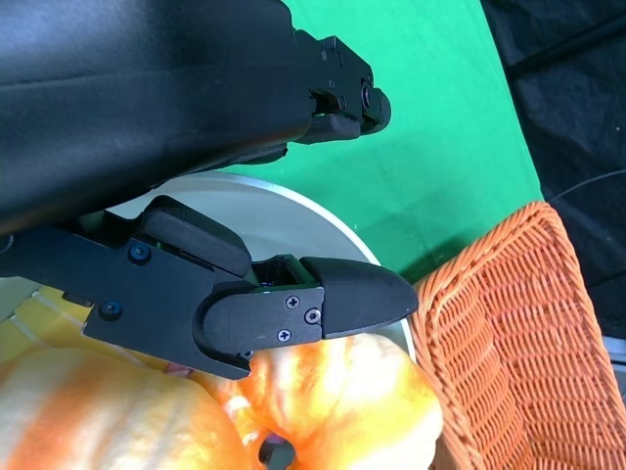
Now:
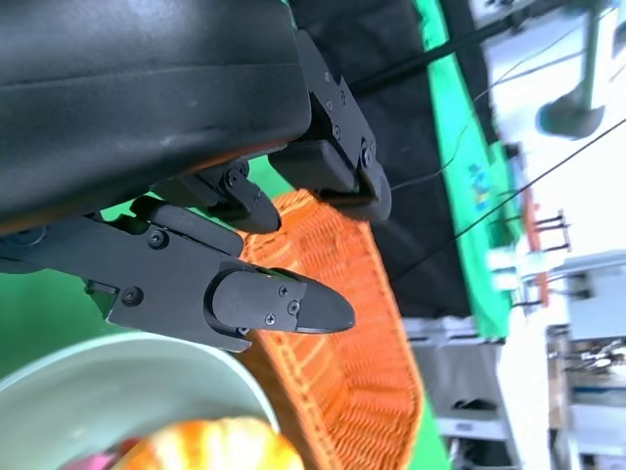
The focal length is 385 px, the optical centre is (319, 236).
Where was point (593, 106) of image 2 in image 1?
out of view
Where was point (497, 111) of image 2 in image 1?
out of view
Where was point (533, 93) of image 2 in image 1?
out of view
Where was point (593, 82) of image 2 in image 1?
out of view
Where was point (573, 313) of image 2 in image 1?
out of view
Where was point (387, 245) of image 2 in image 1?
[582, 245]
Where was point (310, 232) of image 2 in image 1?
[497, 265]
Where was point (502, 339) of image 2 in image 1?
out of view
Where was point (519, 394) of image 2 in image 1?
out of view
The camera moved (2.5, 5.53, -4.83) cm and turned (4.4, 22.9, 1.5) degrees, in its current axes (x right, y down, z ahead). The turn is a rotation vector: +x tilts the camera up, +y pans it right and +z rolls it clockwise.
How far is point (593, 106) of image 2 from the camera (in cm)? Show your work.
Same point in image 1: out of view, so can't triangulate
Depth by eye ≈ 116.6 cm
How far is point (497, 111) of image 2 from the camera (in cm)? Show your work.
Same point in image 1: out of view, so can't triangulate
Depth by eye ≈ 172.3 cm
